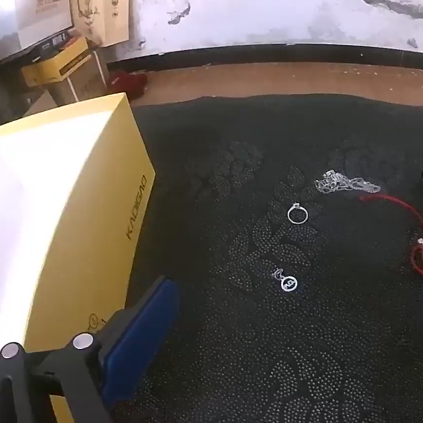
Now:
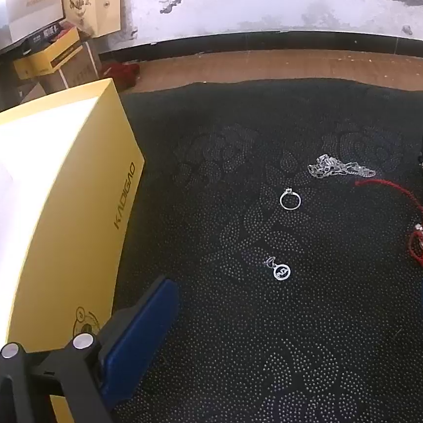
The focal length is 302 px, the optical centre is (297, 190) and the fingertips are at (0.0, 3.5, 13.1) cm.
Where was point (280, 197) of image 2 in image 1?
[288, 212]
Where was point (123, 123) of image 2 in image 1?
[135, 137]
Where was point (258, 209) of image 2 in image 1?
[266, 223]
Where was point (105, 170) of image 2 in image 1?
[118, 182]
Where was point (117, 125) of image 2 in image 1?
[130, 138]
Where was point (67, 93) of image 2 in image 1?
[81, 105]
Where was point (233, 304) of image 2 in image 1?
[241, 314]
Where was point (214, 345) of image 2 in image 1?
[223, 352]
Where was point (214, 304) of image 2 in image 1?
[223, 314]
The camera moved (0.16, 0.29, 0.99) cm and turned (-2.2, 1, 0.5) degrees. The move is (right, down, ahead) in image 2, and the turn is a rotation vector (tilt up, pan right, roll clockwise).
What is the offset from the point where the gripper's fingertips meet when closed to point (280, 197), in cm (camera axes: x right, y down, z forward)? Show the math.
In image 1: (288, 212)
Lens distortion: small
Corrected for the turn = (288, 212) rotated by (2.2, -1, -0.5) degrees = (283, 200)
Parallax in x = 283 − 280 = 3 px, too small to triangulate
Depth by eye ≈ 27.2 cm
Right of the camera = (x − centre x) × depth / focal length = (280 − 297) × 27.2 / 302 = -1.5 cm
Down from the camera = (y − centre y) × depth / focal length = (197 − 190) × 27.2 / 302 = 0.6 cm
From the fingertips = (right, down, depth) − fingertips = (-1.5, 0.6, 27.2) − (0.0, 3.5, 13.1) = (-1.5, -2.9, 14.1) cm
Between the fingers? no
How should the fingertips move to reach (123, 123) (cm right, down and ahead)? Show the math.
In image 1: (135, 137)
Lens distortion: too large to triangulate
Depth by eye ≈ 24.5 cm
Right of the camera ≈ -16.3 cm
Down from the camera ≈ -6.3 cm
From the fingertips = (right, down, depth) − fingertips = (-16.3, -6.3, 24.5) − (0.0, 3.5, 13.1) = (-16.3, -9.8, 11.4) cm
Between the fingers? no
